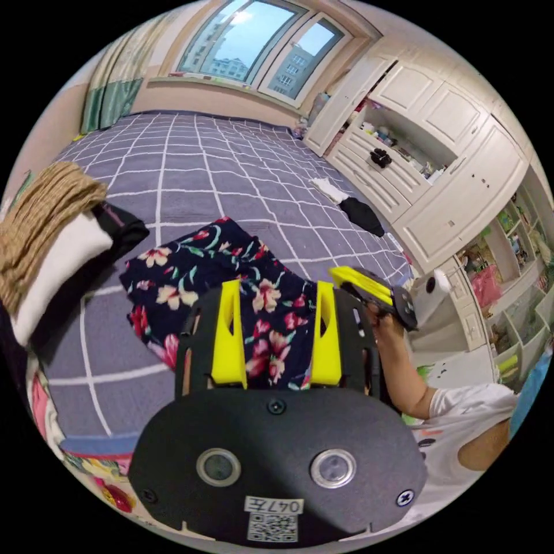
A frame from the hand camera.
> How far away from the viewer does the surface at (x=199, y=143) sit? Give it in cm. Number only.
63.0
> Depth to the surface at (x=324, y=209), please. Give it in cm. Number only.
78.7
> Check which of the surface at (x=141, y=230) and the surface at (x=359, y=202) is farther from the camera.
surface at (x=359, y=202)
> the depth at the surface at (x=349, y=179)? Give it in cm. Number only.
128.3
